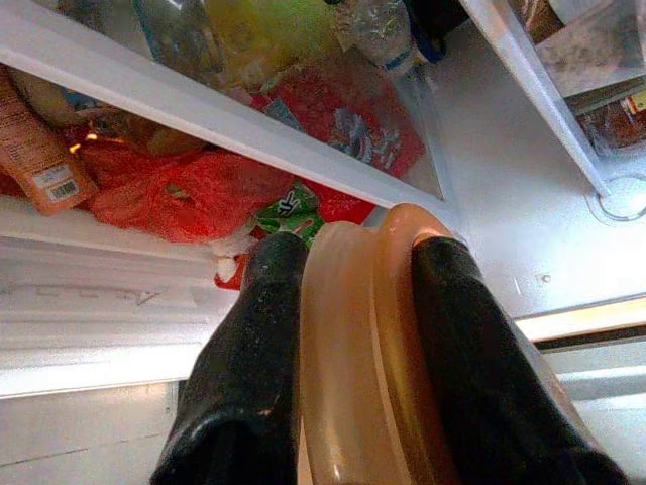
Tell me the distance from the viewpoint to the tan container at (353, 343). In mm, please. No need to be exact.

73 millimeters

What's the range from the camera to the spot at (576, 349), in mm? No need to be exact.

425 millimeters

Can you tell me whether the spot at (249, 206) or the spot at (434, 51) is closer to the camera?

the spot at (249, 206)

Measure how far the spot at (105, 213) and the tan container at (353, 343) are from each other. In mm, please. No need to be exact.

376 millimeters

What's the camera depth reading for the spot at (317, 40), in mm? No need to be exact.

437 millimeters

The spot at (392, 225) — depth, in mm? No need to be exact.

97 millimeters

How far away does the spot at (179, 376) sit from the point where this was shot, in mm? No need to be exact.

720 millimeters

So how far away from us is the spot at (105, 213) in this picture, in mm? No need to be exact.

381 millimeters

